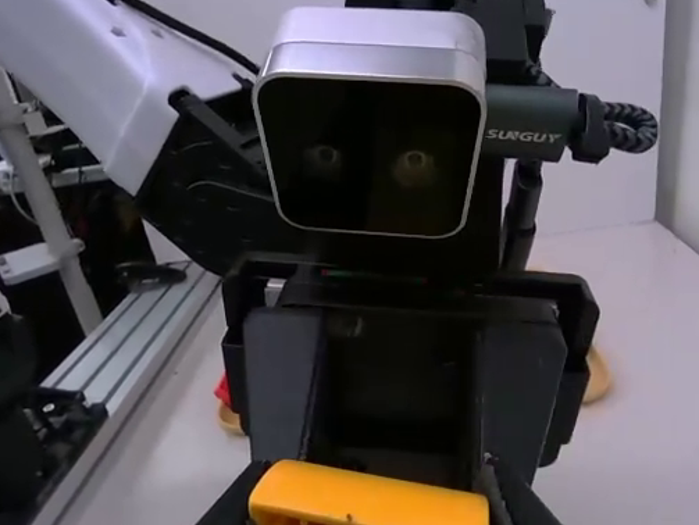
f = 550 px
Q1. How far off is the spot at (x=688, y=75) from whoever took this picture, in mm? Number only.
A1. 706

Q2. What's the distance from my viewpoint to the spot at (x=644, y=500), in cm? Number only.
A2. 37.1

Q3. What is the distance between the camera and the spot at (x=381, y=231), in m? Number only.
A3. 0.126

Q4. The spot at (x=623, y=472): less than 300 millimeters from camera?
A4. No.

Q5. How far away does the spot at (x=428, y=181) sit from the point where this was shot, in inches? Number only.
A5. 4.4

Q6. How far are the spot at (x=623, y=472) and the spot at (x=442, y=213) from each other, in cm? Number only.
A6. 37.4

